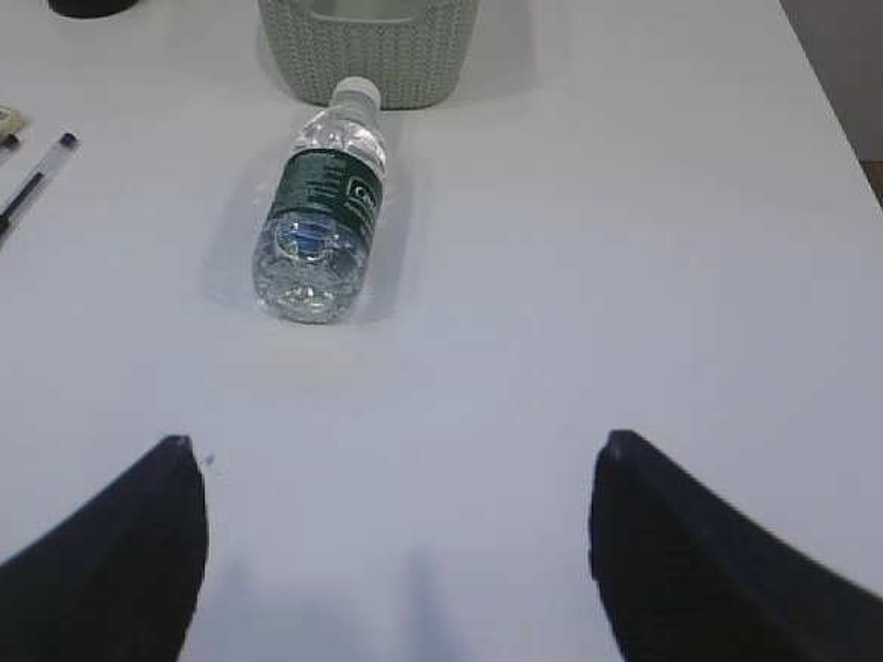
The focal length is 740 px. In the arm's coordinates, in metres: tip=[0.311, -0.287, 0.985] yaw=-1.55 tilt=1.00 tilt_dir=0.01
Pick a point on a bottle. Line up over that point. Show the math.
Bottle: at (313, 248)
Going straight down, the gripper lands at: (373, 653)
Gap right in the image ≈ -0.031 m
Gap up in the image ≈ 0.184 m
Image right, in the arm's axes = (cos(yaw), sin(yaw)) = (cos(-1.55), sin(-1.55)) = (0.021, -1.000)
Image up, in the arm's axes = (-sin(yaw), cos(yaw)) = (1.000, 0.021)
Move = gap right × image right + gap up × image up = -0.031 × (0.021, -1.000) + 0.184 × (1.000, 0.021) = (0.183, 0.035) m
New position = tip + move = (0.311, -0.287) + (0.183, 0.035) = (0.494, -0.252) m
Length of the move = √(0.183² + 0.035²) = 0.186 m
Lined up before the move (within 0.02 m)? 0.186 ≥ 0.02, so no
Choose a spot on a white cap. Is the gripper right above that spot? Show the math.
White cap: at (363, 85)
Going straight down, the gripper lands at: (373, 653)
Gap right in the image ≈ -0.007 m
Gap up in the image ≈ 0.336 m
Image right, in the arm's axes = (cos(yaw), sin(yaw)) = (cos(-1.55), sin(-1.55)) = (0.021, -1.000)
Image up, in the arm's axes = (-sin(yaw), cos(yaw)) = (1.000, 0.021)
Move = gap right × image right + gap up × image up = -0.007 × (0.021, -1.000) + 0.336 × (1.000, 0.021) = (0.336, 0.014) m
New position = tip + move = (0.311, -0.287) + (0.336, 0.014) = (0.647, -0.273) m
Length of the move = √(0.336² + 0.014²) = 0.336 m
Lined up (within 0.02 m)? 0.336 ≥ 0.02, so no
